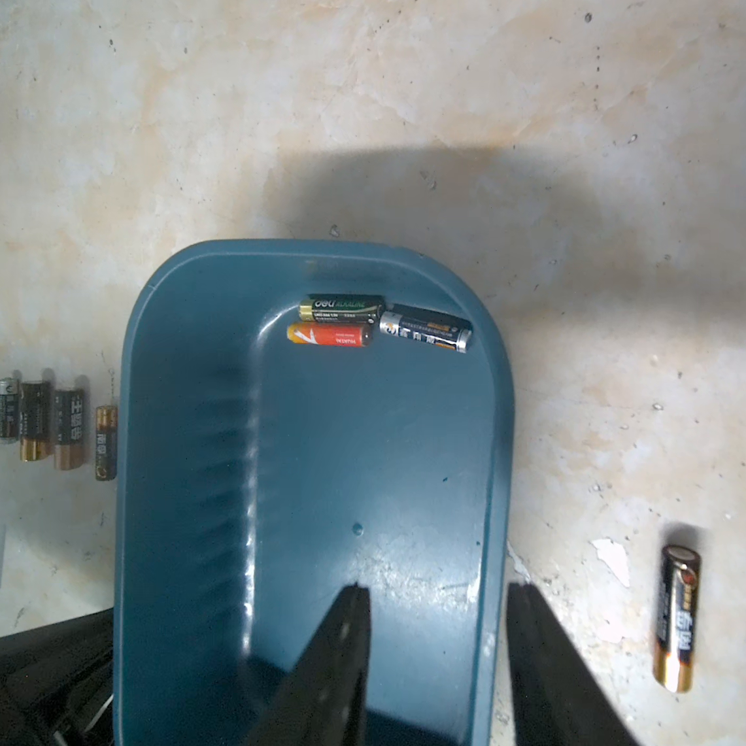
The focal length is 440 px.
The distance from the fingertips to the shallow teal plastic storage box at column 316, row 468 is 14cm.
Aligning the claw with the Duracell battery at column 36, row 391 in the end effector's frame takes 26cm to the left and 6cm down.
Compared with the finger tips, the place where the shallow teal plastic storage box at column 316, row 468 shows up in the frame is higher.
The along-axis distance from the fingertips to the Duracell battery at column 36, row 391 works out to 19cm.
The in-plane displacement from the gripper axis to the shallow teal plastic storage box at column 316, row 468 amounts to 6cm to the left and 6cm down.
